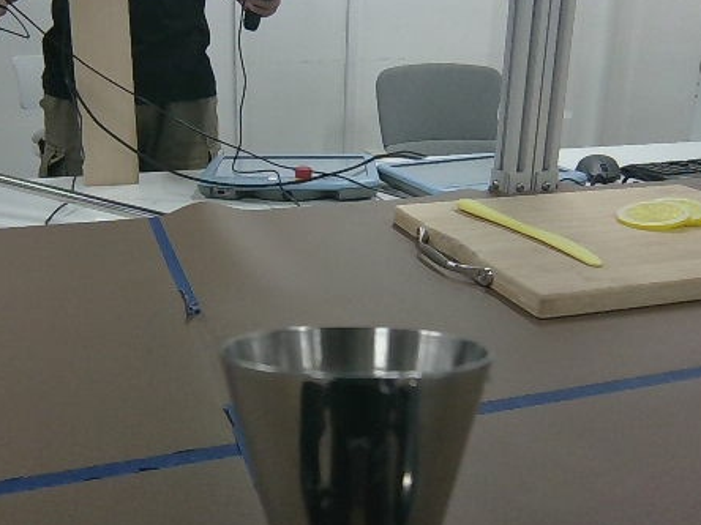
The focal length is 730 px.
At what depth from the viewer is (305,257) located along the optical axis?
58.8 centimetres

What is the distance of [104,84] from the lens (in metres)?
1.191

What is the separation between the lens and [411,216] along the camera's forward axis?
2.150 ft

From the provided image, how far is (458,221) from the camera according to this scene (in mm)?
641

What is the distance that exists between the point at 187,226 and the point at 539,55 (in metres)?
0.390

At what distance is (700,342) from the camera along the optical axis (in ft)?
1.515

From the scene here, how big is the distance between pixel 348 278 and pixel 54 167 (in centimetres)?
121.6

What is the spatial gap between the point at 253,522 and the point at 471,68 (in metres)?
2.264

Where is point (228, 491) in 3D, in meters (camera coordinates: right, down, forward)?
(-0.051, 0.096, 0.308)

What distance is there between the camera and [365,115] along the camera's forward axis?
9.130 ft

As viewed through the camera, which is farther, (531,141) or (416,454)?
(531,141)

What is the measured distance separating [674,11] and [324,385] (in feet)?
8.889

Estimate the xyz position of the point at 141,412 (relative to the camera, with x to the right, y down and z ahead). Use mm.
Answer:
(-104, 75, 363)

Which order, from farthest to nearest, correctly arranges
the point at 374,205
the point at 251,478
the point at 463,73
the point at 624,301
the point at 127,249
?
the point at 463,73 > the point at 374,205 > the point at 127,249 > the point at 624,301 > the point at 251,478

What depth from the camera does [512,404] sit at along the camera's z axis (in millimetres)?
384

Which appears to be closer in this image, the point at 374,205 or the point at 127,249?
the point at 127,249

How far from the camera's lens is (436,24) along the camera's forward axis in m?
2.767

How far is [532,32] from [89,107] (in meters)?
0.768

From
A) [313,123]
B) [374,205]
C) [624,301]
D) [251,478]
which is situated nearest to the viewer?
[251,478]

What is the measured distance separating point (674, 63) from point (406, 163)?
1618 mm

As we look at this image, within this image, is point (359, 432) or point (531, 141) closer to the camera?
point (359, 432)

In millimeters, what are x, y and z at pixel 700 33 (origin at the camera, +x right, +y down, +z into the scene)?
(1123, -739, 2424)

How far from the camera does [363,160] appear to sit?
133.8 cm
